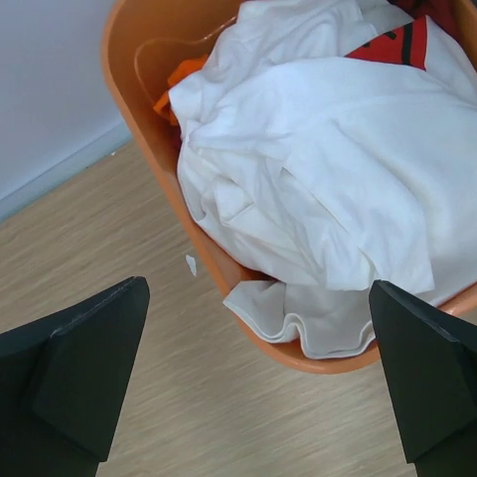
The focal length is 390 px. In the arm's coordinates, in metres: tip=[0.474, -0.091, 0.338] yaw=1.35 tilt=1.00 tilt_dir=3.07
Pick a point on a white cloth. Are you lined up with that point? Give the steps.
White cloth: at (342, 174)
Going straight down, the gripper lands at: (306, 282)
Error right in the image ≈ 0.032 m
Error up in the image ≈ 0.076 m
Image right, in the arm's axes = (cos(yaw), sin(yaw)) = (cos(1.35), sin(1.35)) = (0.219, 0.976)
Image up, in the arm's axes = (-sin(yaw), cos(yaw)) = (-0.976, 0.219)
Move = error right × image right + error up × image up = 0.032 × (0.219, 0.976) + 0.076 × (-0.976, 0.219) = (-0.067, 0.048) m
New position = tip + move = (0.474, -0.091) + (-0.067, 0.048) = (0.407, -0.043) m
Length of the move = √((-0.067)² + 0.048²) = 0.082 m
Lined up (within 0.02 m)? 0.082 ≥ 0.02, so no
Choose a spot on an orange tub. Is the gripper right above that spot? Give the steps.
Orange tub: at (152, 35)
Going straight down, the gripper lands at: (306, 282)
Error right in the image ≈ -0.148 m
Error up in the image ≈ 0.237 m
Image right, in the arm's axes = (cos(yaw), sin(yaw)) = (cos(1.35), sin(1.35)) = (0.219, 0.976)
Image up, in the arm's axes = (-sin(yaw), cos(yaw)) = (-0.976, 0.219)
Move = error right × image right + error up × image up = -0.148 × (0.219, 0.976) + 0.237 × (-0.976, 0.219) = (-0.264, -0.093) m
New position = tip + move = (0.474, -0.091) + (-0.264, -0.093) = (0.210, -0.184) m
Length of the move = √((-0.264)² + (-0.093)²) = 0.280 m
Lined up (within 0.02 m)? 0.280 ≥ 0.02, so no
